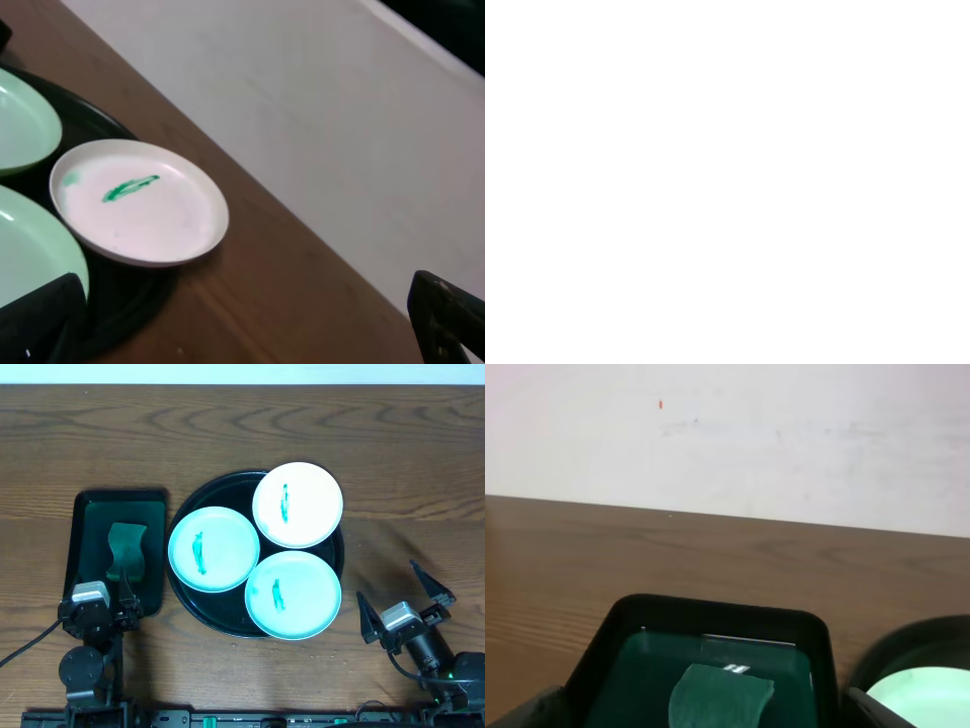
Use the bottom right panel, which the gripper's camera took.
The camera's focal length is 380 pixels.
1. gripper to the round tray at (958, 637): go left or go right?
Right.
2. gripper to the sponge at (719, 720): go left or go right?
Right.
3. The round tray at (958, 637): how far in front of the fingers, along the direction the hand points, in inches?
9 inches.
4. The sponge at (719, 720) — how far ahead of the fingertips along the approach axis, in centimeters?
11 centimeters.
